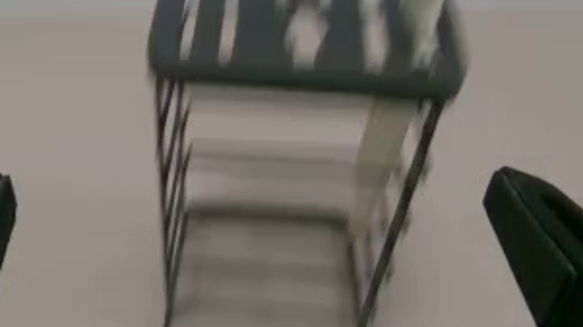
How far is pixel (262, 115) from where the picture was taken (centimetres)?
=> About 51.7 centimetres.
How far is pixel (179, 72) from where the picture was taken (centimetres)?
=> About 19.4 centimetres.
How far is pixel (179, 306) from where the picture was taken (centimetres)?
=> About 35.5 centimetres.
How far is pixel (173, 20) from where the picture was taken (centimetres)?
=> About 21.0 centimetres.
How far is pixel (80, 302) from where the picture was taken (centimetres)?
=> About 35.1 centimetres.
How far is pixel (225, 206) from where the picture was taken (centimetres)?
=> About 41.8 centimetres.
